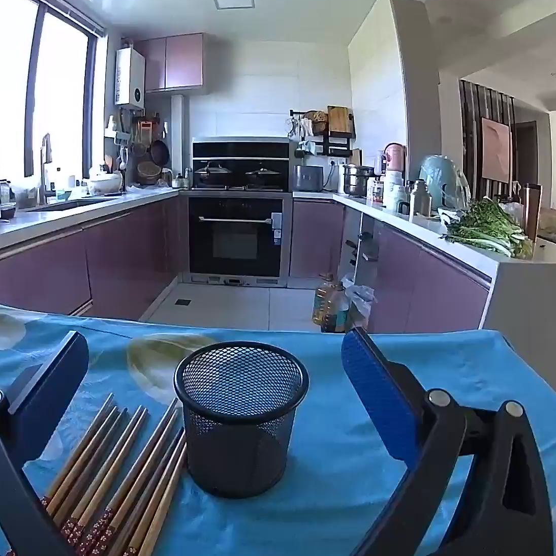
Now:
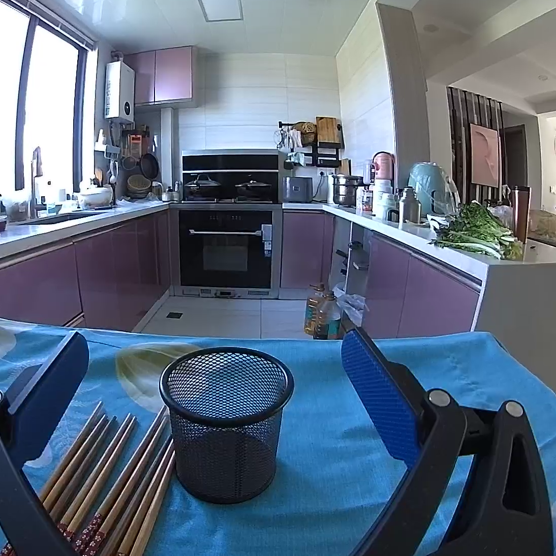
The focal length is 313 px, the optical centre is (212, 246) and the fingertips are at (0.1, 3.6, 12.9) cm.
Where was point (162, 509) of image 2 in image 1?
[173, 502]
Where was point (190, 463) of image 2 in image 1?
[202, 457]
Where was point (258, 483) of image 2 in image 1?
[268, 477]
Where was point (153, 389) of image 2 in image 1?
[164, 381]
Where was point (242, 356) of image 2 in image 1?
[256, 351]
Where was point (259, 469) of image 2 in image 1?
[270, 464]
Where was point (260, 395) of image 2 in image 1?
[274, 390]
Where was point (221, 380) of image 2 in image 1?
[235, 374]
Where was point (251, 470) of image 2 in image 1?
[262, 465]
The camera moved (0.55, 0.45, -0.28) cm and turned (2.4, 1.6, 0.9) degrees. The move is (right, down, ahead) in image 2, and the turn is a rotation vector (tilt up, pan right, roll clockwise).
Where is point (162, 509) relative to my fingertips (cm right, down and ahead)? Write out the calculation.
Same point in image 1: (173, 502)
Lens distortion: too large to triangulate
Estimated depth ≈ 16.3 cm
Right of the camera ≈ -3.6 cm
Down from the camera ≈ 18.8 cm
From the fingertips = (right, down, depth) - fingertips = (-3.6, 18.8, 16.3) - (0.1, 3.6, 12.9) = (-3.7, 15.2, 3.4) cm
Is that point where the fingertips would close? no
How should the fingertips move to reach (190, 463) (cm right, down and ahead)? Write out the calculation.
Same point in image 1: (202, 457)
Lens distortion: too large to triangulate
Estimated depth ≈ 17.3 cm
Right of the camera ≈ -1.4 cm
Down from the camera ≈ 14.5 cm
From the fingertips = (right, down, depth) - fingertips = (-1.4, 14.5, 17.3) - (0.1, 3.6, 12.9) = (-1.5, 10.9, 4.4) cm
Is that point where the fingertips would close? no
